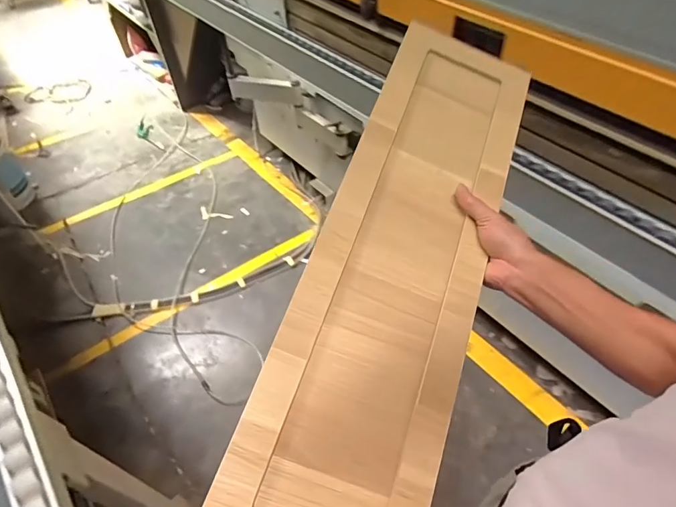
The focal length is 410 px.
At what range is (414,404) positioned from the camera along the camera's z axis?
0.403 m

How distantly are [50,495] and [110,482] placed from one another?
38.3 cm

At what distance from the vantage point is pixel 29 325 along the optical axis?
1613 millimetres

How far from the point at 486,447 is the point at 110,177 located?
2.281 meters

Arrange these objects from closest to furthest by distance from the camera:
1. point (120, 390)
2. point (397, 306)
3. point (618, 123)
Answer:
point (397, 306), point (618, 123), point (120, 390)

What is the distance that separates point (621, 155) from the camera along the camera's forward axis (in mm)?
906

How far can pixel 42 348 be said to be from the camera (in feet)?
5.172

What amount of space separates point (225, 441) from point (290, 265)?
2.593 feet

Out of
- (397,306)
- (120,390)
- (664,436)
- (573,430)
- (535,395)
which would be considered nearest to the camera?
(664,436)

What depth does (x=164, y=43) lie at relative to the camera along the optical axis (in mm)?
2566

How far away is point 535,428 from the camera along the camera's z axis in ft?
4.306

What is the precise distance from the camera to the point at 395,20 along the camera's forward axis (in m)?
1.277

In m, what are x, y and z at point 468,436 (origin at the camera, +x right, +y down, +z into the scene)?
(0.430, 0.603, 1.285)

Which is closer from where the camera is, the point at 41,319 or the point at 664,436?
the point at 664,436

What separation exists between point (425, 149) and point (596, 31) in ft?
2.159

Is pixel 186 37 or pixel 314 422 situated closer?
pixel 314 422

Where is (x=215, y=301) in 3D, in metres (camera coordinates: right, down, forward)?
(-0.507, 0.208, 1.743)

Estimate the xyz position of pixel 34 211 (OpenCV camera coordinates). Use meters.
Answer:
(-1.576, -0.200, 2.262)

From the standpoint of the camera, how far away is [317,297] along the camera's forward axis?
43.0 centimetres

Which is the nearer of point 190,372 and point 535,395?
point 535,395

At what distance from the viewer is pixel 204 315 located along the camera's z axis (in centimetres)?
171.2

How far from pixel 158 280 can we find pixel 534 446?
5.660 ft

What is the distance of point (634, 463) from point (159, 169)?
2657mm
